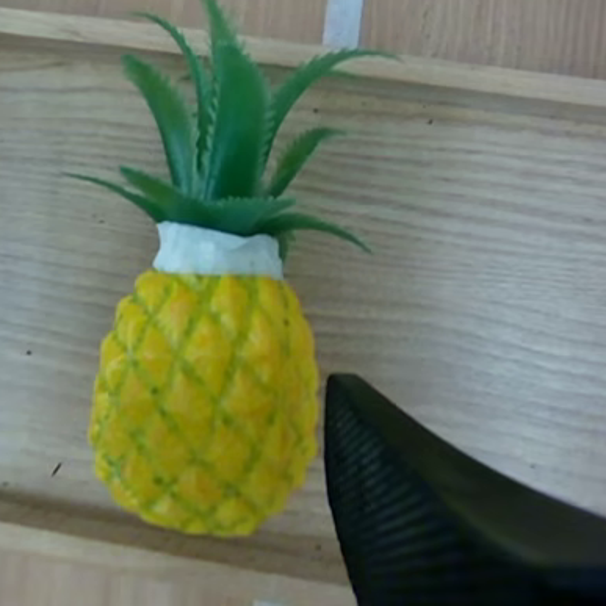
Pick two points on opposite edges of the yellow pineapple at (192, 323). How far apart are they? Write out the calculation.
Actual span ~ 10.5 cm
Endpoints: (146, 520), (255, 64)
Span in pixels = sqrt((255 - 146)**2 + (520 - 64)**2) = 469 px
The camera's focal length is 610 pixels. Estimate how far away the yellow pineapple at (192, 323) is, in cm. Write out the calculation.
Depth = focal length * actual span / span in pixels = 610 * 10.5 / 469 = 13.7 cm
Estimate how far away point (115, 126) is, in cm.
19.8
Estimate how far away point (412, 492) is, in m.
0.075
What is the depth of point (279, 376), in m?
0.136
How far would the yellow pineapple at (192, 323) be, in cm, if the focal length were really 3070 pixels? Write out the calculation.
Depth = focal length * actual span / span in pixels = 3070 * 10.5 / 469 = 68.7 cm
